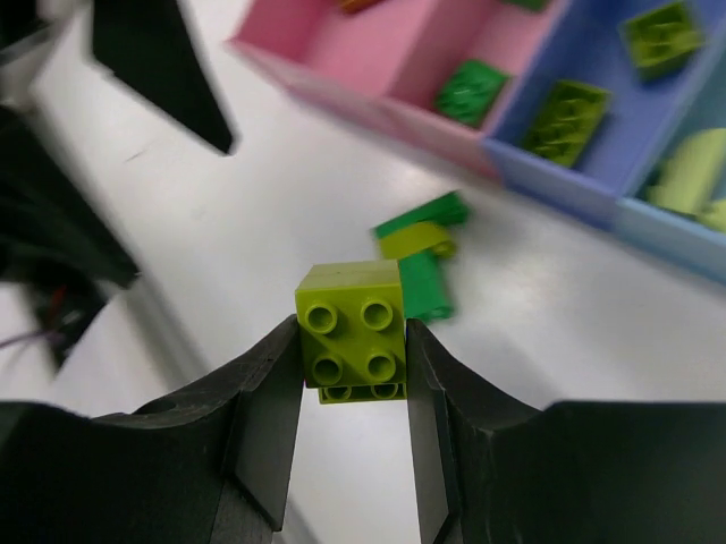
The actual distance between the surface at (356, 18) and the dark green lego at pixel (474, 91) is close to 5.8 in.
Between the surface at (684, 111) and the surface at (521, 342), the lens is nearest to the surface at (684, 111).
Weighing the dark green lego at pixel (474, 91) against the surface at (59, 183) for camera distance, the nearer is the surface at (59, 183).
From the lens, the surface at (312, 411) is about 13.3 in away.
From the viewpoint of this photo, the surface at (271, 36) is 14.1 in away.
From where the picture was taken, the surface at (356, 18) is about 14.8 in away.
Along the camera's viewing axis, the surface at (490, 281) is 11.6 in out.
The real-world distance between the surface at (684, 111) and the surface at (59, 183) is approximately 10.1 in.
